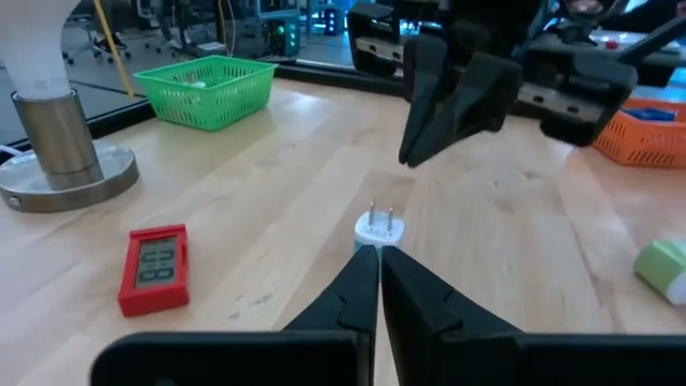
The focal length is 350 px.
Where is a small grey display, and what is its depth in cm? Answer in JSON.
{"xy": [155, 272], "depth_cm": 20.5}
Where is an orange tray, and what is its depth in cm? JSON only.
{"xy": [639, 143], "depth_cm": 38.5}
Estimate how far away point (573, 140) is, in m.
0.218
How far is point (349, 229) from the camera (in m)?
0.271
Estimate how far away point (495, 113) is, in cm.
21.7
